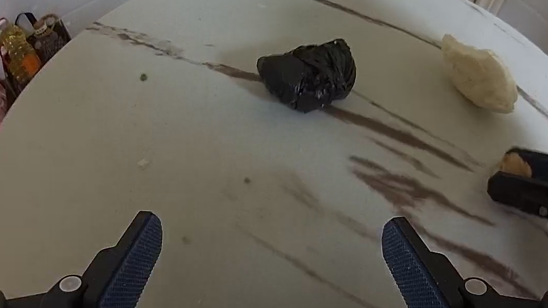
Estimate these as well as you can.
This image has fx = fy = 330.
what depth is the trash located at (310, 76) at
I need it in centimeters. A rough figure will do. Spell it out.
Eighteen centimetres.
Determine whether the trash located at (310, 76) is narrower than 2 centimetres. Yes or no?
No.
